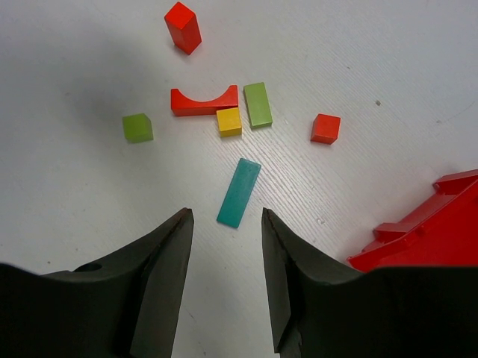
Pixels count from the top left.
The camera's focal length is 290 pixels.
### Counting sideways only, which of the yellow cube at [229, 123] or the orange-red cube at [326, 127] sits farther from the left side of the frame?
The orange-red cube

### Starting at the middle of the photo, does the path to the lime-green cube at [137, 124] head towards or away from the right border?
Away from

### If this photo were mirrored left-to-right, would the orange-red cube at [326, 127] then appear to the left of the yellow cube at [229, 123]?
Yes

